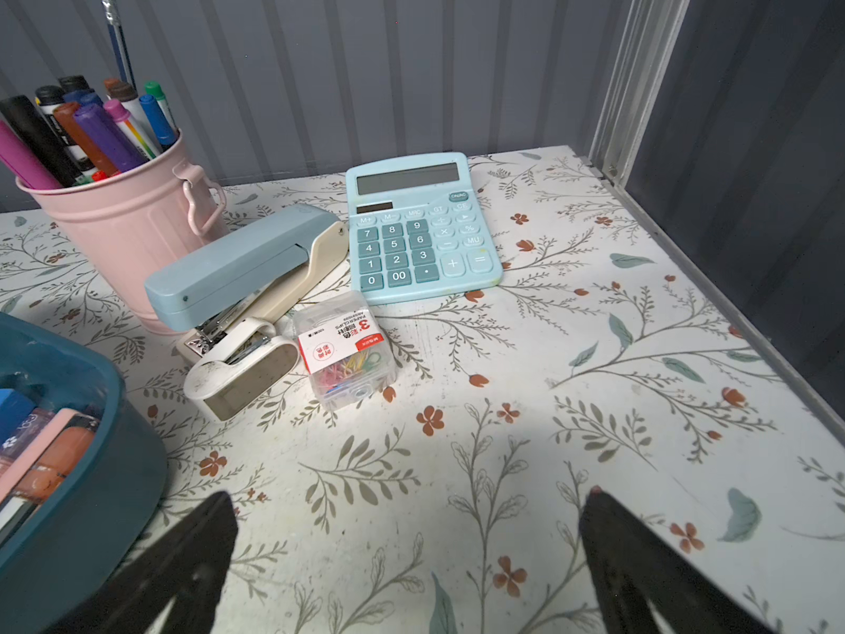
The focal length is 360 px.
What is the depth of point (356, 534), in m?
0.175
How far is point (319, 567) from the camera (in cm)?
16.7
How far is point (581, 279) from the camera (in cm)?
27.8
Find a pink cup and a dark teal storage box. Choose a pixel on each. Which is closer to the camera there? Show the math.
Pink cup: pixel (135, 218), depth ≈ 22.0 cm
Dark teal storage box: pixel (68, 547), depth ≈ 14.3 cm
Depths: 14.3 < 22.0
Closer to the camera: dark teal storage box
